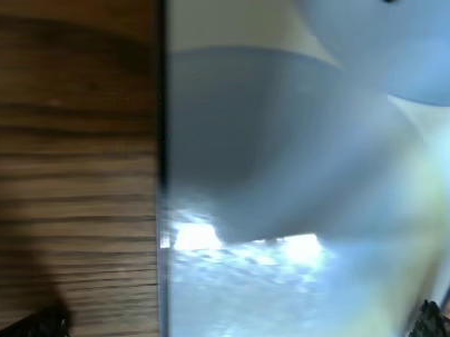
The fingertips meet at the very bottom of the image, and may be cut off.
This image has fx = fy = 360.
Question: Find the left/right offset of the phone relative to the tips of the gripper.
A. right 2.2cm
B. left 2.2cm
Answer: A

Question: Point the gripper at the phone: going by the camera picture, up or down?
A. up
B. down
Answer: A

